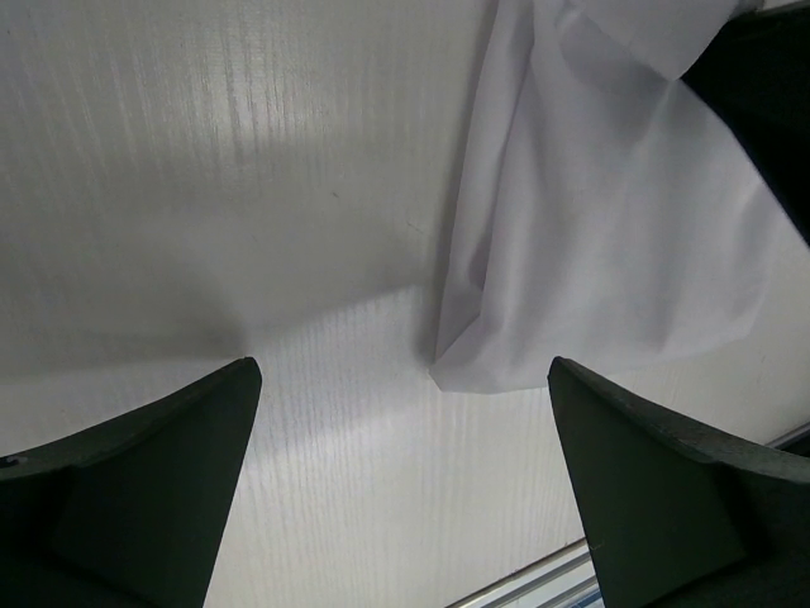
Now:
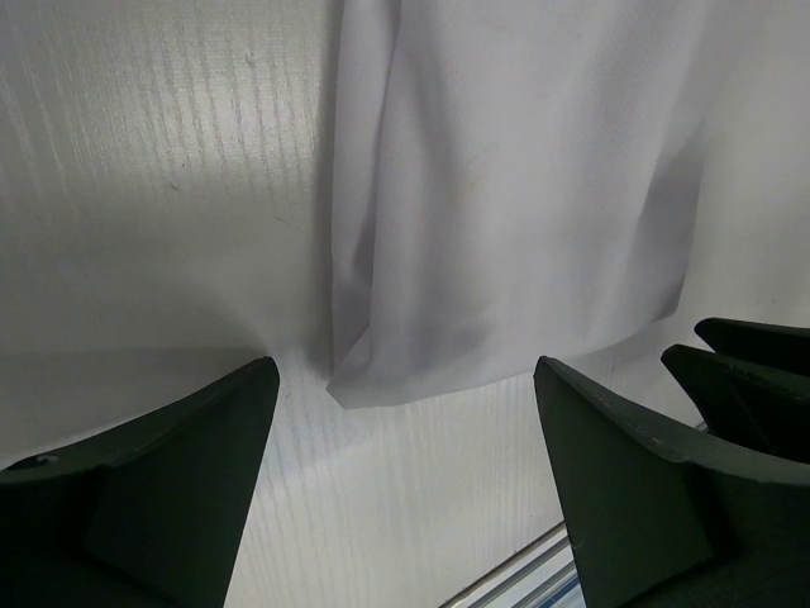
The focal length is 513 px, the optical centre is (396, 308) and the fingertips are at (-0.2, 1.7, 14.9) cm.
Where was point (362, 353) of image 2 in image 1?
[469, 345]
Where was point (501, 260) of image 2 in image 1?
[596, 275]
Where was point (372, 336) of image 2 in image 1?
[480, 330]
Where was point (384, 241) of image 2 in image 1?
[497, 251]
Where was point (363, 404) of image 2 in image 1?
[460, 389]
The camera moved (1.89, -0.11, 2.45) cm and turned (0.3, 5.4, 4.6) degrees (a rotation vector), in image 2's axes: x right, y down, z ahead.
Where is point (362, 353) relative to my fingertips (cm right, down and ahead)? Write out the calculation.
Match in image 1: (469, 345)
Lens distortion: small
Corrected for the turn = (469, 345) rotated by (-0.3, -5.4, -4.6) degrees = (423, 343)
Disparity in x = 423 - 362 = 61 px
Pixels from centre = 423 - 396 = 27 px
Depth = (focal length · move right - pixels from centre · move ahead) / disparity = (513 · 1.89 - 27 · 2.45) / 61 = (969.57 - 66.15) / 61 = 903.42 / 61 = 14.8 cm
Right of the camera = (x - centre x) · depth / focal length = (362 - 396) · 14.8 / 513 = -1.0 cm
Down from the camera = (y - centre y) · depth / focal length = (353 - 308) · 14.8 / 513 = 1.3 cm
Offset = (right, down, depth) - fingertips = (-1.0, 1.3, 14.8) - (-0.2, 1.7, 14.9) = (-0.8, -0.4, -0.1) cm
Would the fingertips close on that exact spot? yes
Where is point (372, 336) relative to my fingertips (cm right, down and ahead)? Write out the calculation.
Match in image 1: (480, 330)
Lens distortion: small
Corrected for the turn = (480, 330) rotated by (-0.3, -5.4, -4.6) degrees = (433, 328)
Disparity in x = 433 - 372 = 61 px
Pixels from centre = 433 - 396 = 37 px
Depth = (focal length · move right - pixels from centre · move ahead) / disparity = (513 · 1.89 - 37 · 2.45) / 61 = (969.57 - 90.65) / 61 = 878.92 / 61 = 14.4 cm
Right of the camera = (x - centre x) · depth / focal length = (372 - 396) · 14.4 / 513 = -0.7 cm
Down from the camera = (y - centre y) · depth / focal length = (336 - 308) · 14.4 / 513 = 0.8 cm
Offset = (right, down, depth) - fingertips = (-0.7, 0.8, 14.4) - (-0.2, 1.7, 14.9) = (-0.5, -0.9, -0.5) cm
Would the fingertips close on that exact spot? maybe
